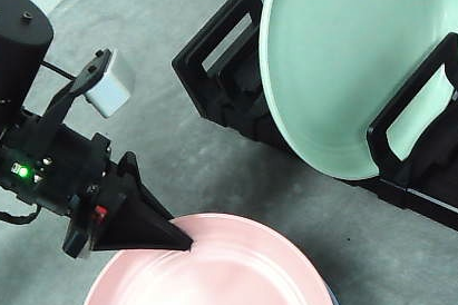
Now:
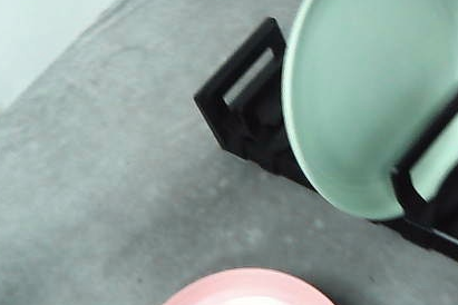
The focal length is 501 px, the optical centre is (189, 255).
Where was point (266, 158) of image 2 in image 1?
[246, 124]
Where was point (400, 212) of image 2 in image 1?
[376, 171]
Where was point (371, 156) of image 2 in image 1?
[347, 117]
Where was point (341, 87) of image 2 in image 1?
[317, 46]
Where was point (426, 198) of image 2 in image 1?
[401, 157]
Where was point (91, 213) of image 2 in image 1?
hidden
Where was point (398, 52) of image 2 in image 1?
[372, 12]
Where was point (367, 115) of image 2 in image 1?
[342, 75]
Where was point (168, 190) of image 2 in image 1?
[148, 160]
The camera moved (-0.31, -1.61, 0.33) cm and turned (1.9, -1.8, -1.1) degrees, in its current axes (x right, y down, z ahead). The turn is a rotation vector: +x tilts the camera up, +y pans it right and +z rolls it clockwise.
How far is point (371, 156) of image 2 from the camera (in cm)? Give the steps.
Same point in image 1: (347, 117)
Lens distortion: small
Without the rotation = (347, 117) rotated by (-1.9, 1.8, 1.1) degrees = (366, 137)
Shift in y = 137 - 156 = -19 px
Pixels from centre = 137 - 255 = -118 px
Depth = (focal length × move down - pixels from centre × move ahead) / shift = (501 × (-1.61) - (-118) × 0.33) / (-19) = (-806.61 - (-38.94)) / (-19) = -767.67 / (-19) = 40.4 cm
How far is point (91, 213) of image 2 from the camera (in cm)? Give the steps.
Same point in image 1: hidden, so can't triangulate
Estimated depth ≈ 60.7 cm
